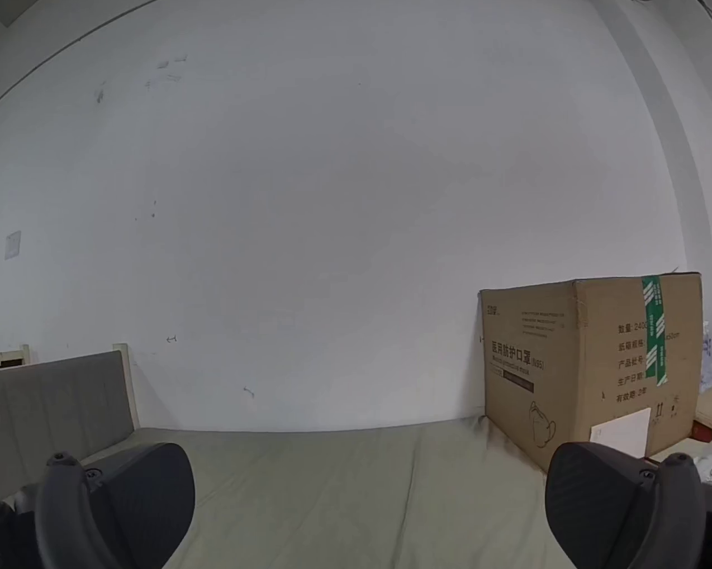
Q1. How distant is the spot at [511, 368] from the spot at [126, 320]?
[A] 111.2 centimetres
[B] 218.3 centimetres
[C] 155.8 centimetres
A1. [C] 155.8 centimetres

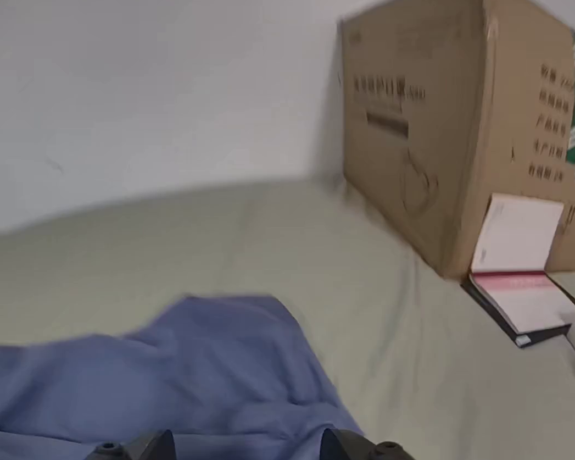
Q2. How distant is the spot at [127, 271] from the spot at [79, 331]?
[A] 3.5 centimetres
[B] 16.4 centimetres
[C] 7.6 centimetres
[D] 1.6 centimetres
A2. [B] 16.4 centimetres

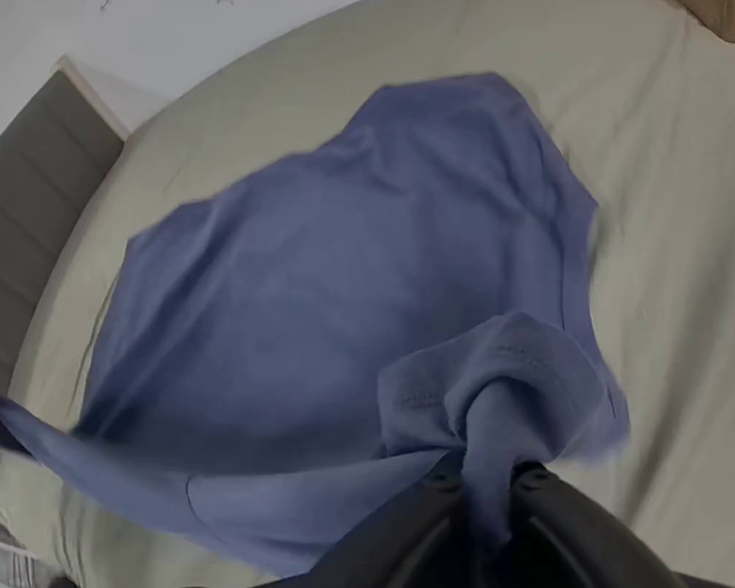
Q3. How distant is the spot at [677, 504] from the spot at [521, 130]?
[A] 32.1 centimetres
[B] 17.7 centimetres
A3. [A] 32.1 centimetres

